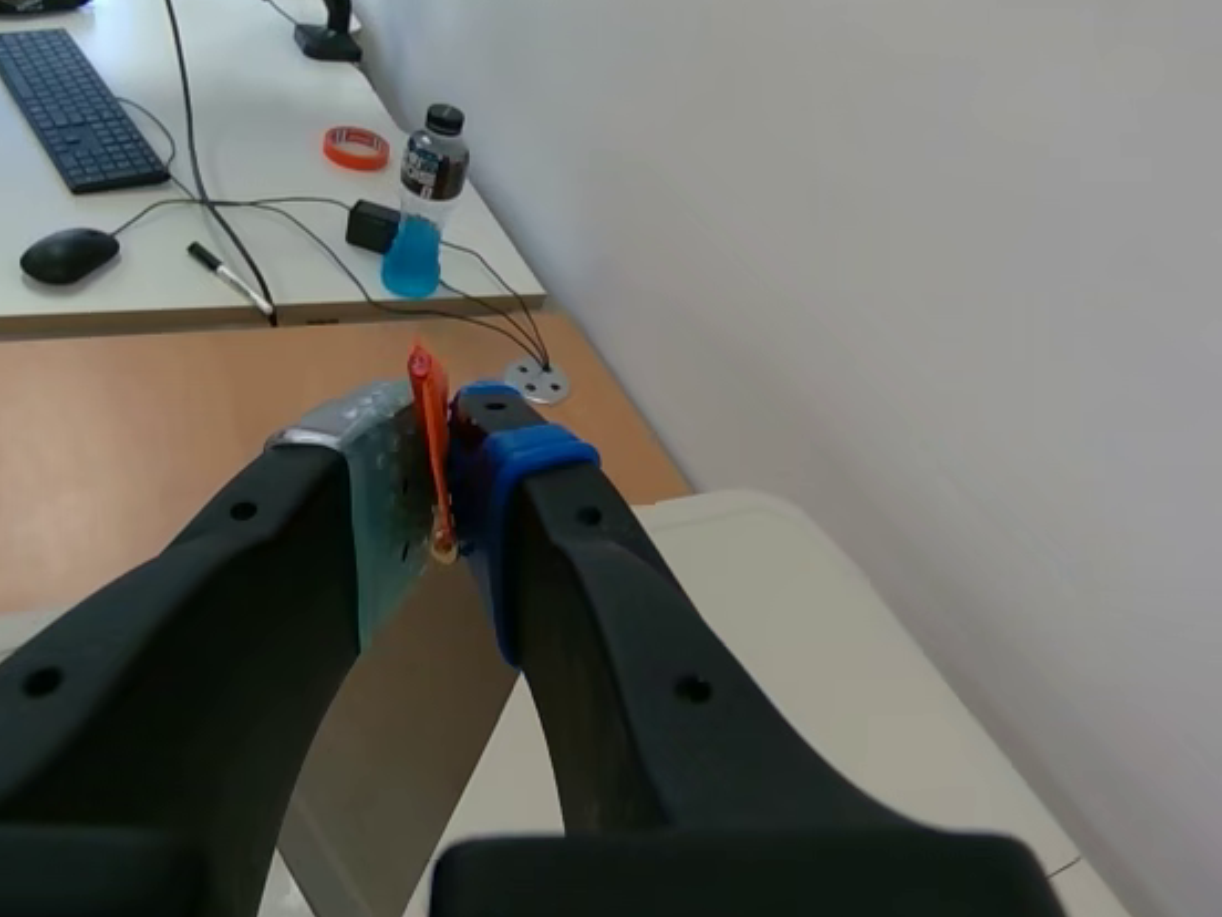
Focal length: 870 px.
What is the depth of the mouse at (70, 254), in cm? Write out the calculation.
Real size ≈ 9.0 cm
Edges: (28, 276), (109, 235)
Size in pixels = √((109 - 28)² + (276 - 235)²) = 91 px
Distance = focal length × real size / size in pixels = 870 × 9.0 / 91 = 86.0 cm
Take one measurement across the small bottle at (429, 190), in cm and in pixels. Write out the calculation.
Real size ≈ 22.2 cm
Edges: (408, 296), (447, 105)
Size in pixels = √((447 - 408)² + (296 - 105)²) = 195 px
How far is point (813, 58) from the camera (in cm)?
72.0
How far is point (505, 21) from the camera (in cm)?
114.6
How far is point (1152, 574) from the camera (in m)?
0.53
